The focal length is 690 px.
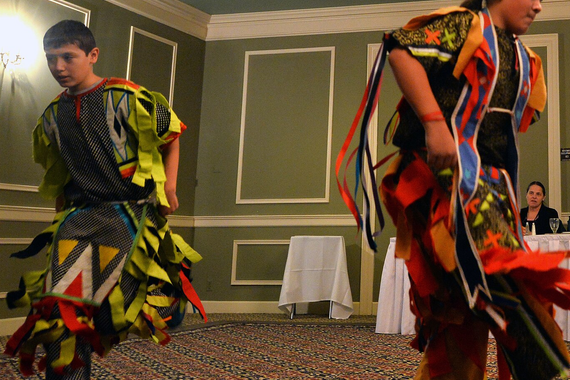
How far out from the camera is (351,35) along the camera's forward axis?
7.20m

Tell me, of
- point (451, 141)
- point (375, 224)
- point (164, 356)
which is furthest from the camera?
point (375, 224)

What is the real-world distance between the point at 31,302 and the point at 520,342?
128cm

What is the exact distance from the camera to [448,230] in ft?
4.77

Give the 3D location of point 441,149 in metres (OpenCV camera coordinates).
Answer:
(0.32, -0.08, 1.44)

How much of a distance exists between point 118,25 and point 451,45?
5360mm

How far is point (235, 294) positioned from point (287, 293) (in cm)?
87

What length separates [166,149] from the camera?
82.8 inches

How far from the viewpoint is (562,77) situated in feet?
21.6

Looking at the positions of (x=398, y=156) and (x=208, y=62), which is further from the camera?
(x=208, y=62)

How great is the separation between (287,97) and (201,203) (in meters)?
1.44

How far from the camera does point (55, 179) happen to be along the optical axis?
212cm

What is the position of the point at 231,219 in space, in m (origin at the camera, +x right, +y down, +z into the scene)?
(-0.56, 0.31, 7.18)

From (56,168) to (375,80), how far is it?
1069 mm

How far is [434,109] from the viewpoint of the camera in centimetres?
145

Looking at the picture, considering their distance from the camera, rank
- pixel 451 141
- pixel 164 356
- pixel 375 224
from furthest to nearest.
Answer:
1. pixel 375 224
2. pixel 164 356
3. pixel 451 141

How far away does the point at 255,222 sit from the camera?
7121 mm

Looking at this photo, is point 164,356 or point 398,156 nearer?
point 398,156

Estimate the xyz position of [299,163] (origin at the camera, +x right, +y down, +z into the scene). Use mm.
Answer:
(149, -268, 7133)

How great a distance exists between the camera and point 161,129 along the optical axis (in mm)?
2037

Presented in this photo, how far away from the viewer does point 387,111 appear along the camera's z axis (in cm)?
713

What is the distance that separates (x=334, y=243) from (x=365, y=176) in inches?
196

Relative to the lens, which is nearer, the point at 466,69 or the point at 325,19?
the point at 466,69
